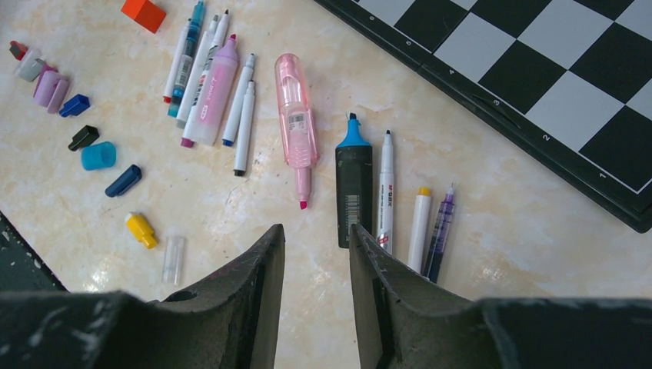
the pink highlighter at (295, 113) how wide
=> Approx. 2.6 centimeters.
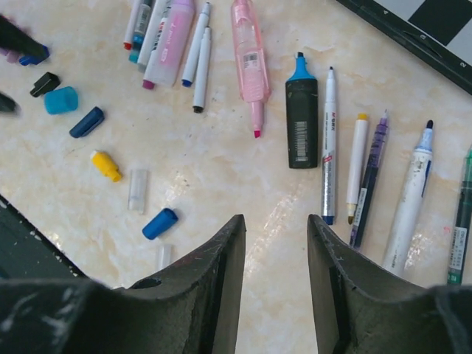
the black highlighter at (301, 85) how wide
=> Approx. 2.6 centimeters.
